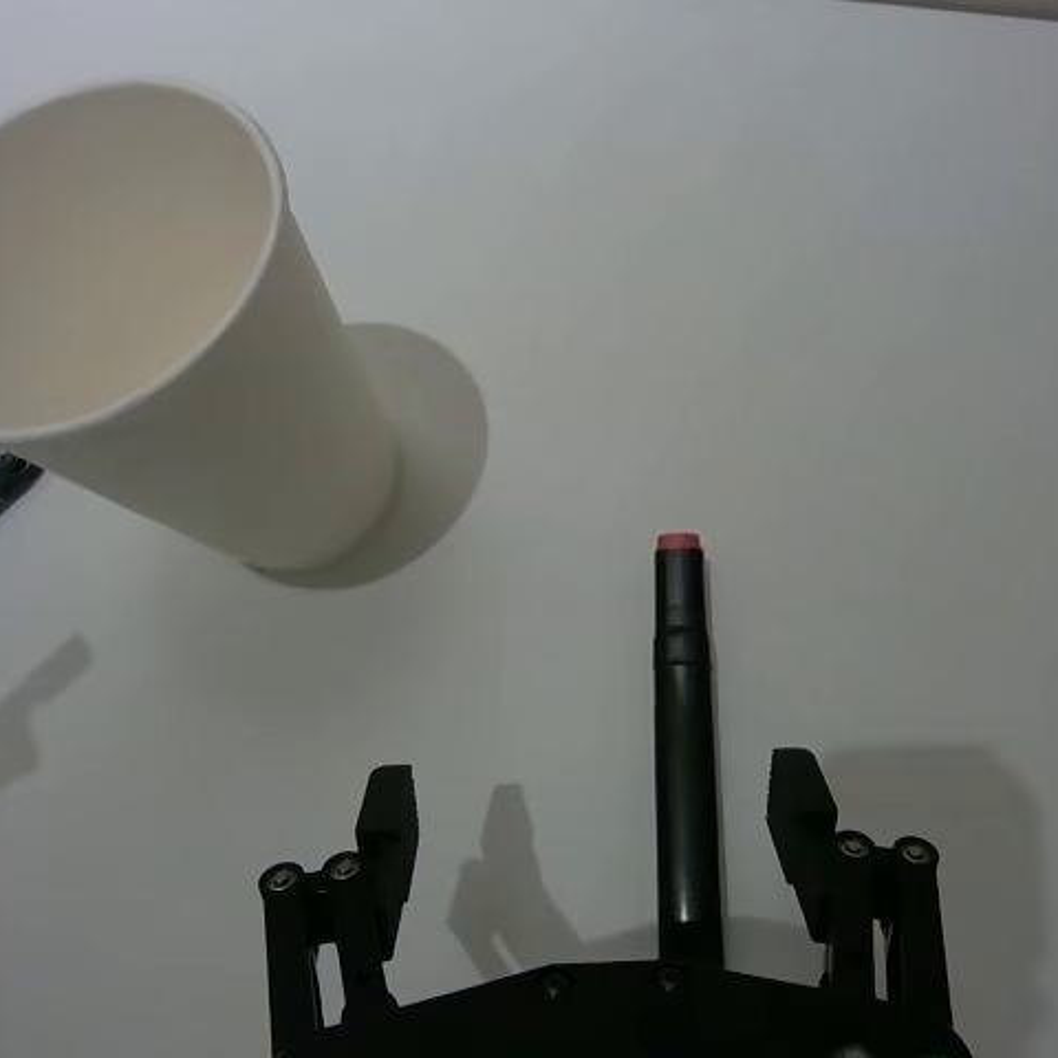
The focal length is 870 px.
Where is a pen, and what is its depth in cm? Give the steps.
Location: (686, 730)
Endpoints: (656, 751), (718, 749)
Size in the image = √((718 − 656)² + (751 − 749)²) = 62 px
Real size ≈ 1.5 cm
Distance = focal length × real size / size in the image = 870 × 1.5 / 62 = 21.0 cm
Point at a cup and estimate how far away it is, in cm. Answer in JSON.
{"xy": [139, 329], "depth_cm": 22.8}
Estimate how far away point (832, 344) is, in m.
0.27
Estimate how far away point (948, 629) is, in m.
0.23
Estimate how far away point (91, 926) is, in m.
0.24
